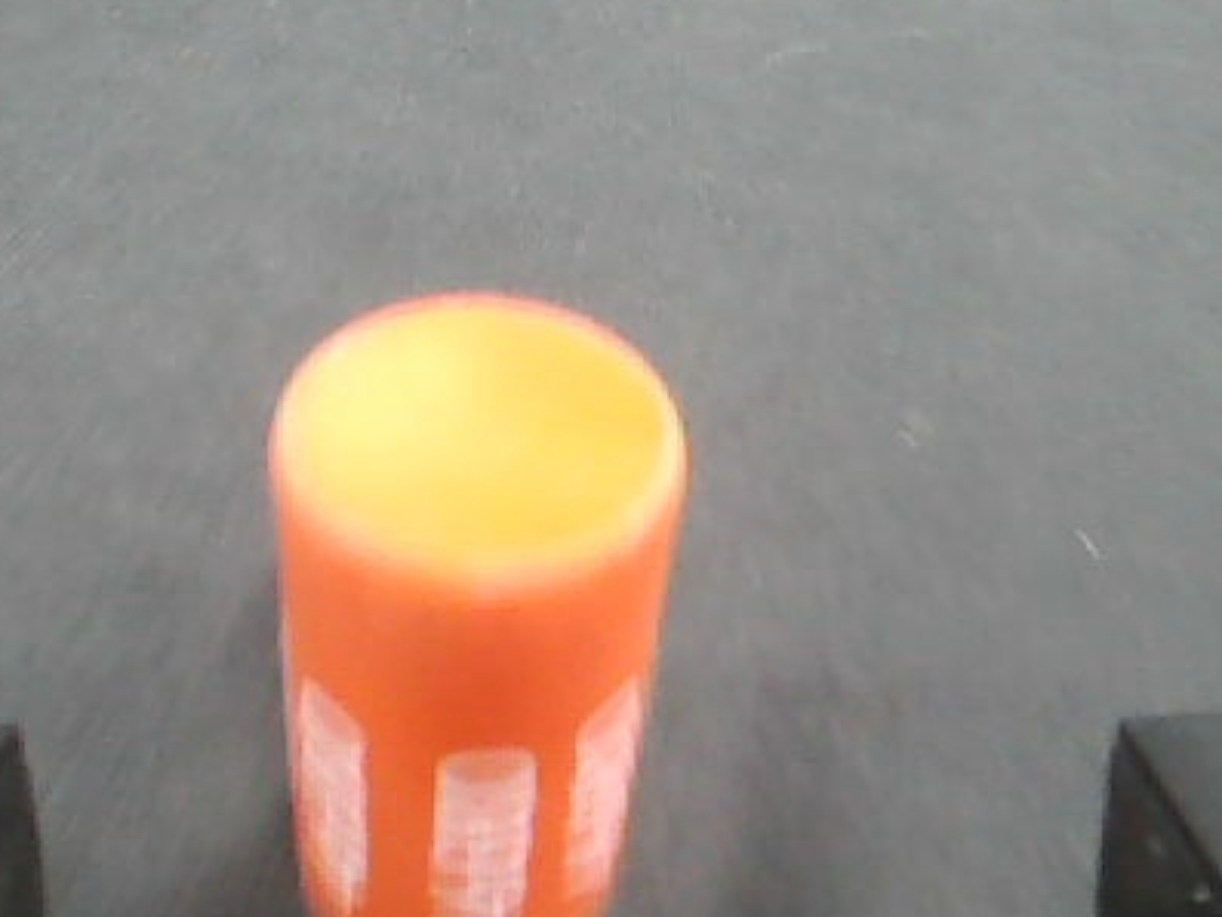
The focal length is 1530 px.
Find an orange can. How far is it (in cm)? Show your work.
Position in the image: (475, 453)
Edges: (284, 649), (654, 649)
Span in pixels = 654 - 284 = 370 px
Physical span ≈ 3.9 cm
Distance = focal length · physical span / span in pixels = 1530 · 3.9 / 370 = 16.1 cm
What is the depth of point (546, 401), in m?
0.16
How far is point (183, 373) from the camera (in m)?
0.27
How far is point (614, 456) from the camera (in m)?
0.16
